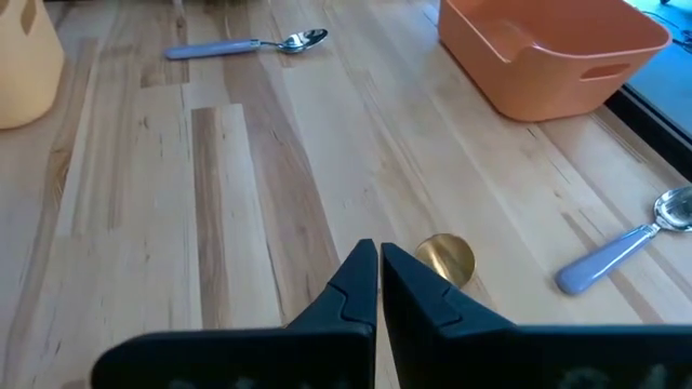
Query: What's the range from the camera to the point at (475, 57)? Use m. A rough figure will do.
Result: 0.35 metres.
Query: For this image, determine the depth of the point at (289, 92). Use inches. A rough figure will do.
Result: 13 inches.
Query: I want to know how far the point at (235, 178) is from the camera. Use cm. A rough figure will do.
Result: 27 centimetres.
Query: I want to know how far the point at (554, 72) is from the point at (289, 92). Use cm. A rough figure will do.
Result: 23 centimetres.
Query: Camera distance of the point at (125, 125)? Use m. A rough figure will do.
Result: 0.29 metres.
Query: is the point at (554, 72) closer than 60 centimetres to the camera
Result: Yes.
